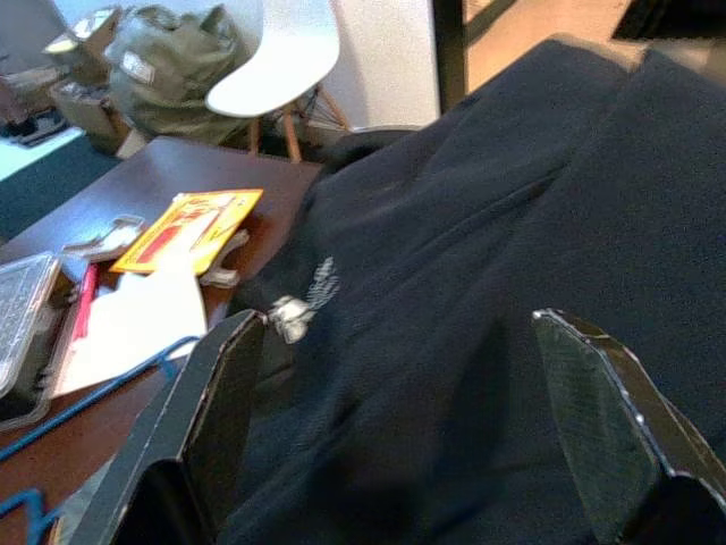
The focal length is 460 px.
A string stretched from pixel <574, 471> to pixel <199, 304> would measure 340 mm.
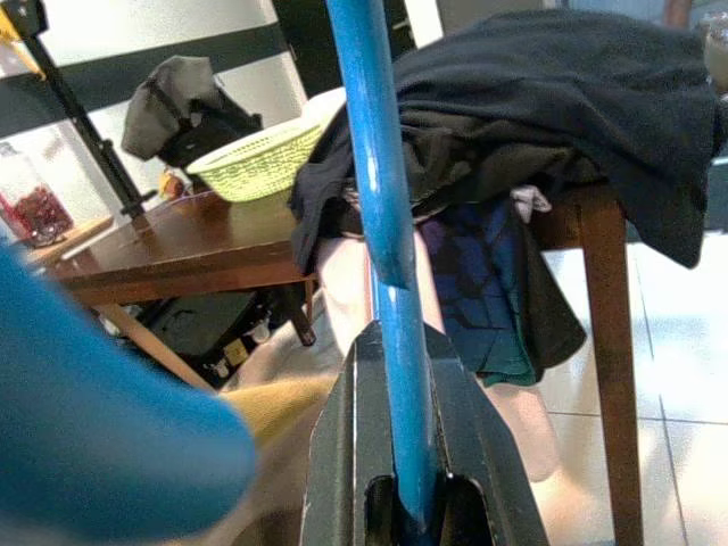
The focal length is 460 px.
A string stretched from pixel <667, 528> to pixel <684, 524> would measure 26 mm.
